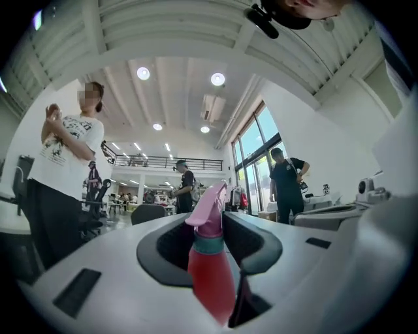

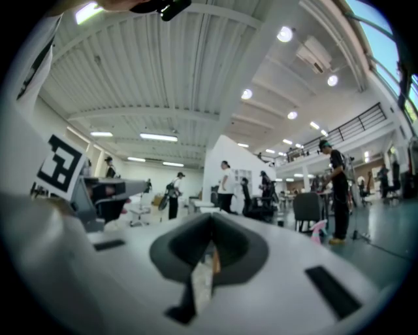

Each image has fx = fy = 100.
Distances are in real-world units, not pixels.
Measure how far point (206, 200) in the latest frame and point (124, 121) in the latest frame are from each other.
About 3.71 meters.
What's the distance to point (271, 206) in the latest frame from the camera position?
Maybe 2.24 meters.
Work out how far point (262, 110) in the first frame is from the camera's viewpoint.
Somewhere near 3.59 meters.
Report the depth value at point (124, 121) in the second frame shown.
2.32 meters, roughly.
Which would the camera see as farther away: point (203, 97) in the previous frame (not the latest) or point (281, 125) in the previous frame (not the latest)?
Point (203, 97) in the previous frame (not the latest), by depth.
